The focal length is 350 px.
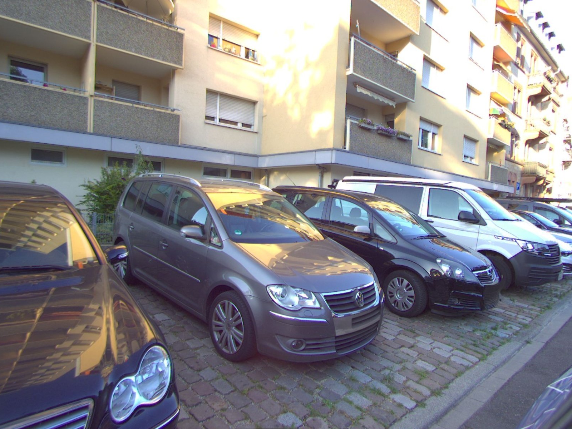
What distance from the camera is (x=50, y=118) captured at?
32.5 feet

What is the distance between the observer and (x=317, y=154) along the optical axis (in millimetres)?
11940

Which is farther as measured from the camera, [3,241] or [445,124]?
[445,124]

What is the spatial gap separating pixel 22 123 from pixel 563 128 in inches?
1752

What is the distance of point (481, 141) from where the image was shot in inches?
853

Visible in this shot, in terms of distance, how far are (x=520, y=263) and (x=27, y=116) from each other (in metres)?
12.2

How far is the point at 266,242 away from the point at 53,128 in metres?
9.24

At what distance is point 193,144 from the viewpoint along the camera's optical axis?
1314 centimetres

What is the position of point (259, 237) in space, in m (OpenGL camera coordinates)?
(-0.27, -0.22, -3.54)

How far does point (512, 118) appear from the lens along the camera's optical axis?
2576cm

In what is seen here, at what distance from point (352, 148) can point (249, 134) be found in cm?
454

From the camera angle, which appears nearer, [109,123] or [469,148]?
[109,123]

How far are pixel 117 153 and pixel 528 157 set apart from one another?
102 ft

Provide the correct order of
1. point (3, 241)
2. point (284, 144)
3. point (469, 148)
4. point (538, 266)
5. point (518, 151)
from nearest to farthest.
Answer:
point (3, 241) < point (538, 266) < point (284, 144) < point (469, 148) < point (518, 151)

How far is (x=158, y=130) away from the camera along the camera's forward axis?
11.9 m

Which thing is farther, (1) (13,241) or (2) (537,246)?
(2) (537,246)

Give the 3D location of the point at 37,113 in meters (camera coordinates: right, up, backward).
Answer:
(-7.01, 2.72, -9.74)

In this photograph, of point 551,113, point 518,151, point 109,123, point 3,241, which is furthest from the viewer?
point 551,113

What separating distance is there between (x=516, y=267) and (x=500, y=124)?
19562 millimetres

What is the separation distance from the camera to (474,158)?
21886mm

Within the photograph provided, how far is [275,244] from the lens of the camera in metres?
3.49

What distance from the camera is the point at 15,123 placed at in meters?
9.17

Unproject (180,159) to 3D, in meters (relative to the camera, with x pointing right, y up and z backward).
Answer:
(-3.91, 1.93, -12.93)
